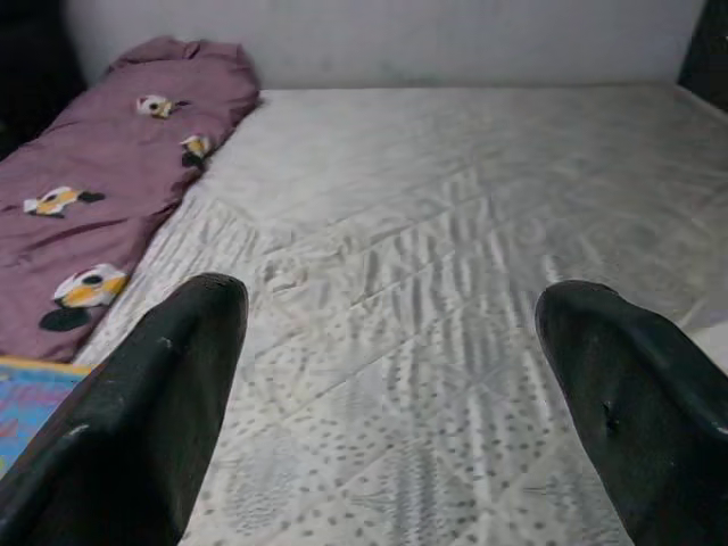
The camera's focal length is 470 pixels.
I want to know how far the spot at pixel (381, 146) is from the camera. 1.045 m.
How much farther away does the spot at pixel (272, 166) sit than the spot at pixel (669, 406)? 0.924 m.
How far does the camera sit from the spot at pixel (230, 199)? 0.880 m.
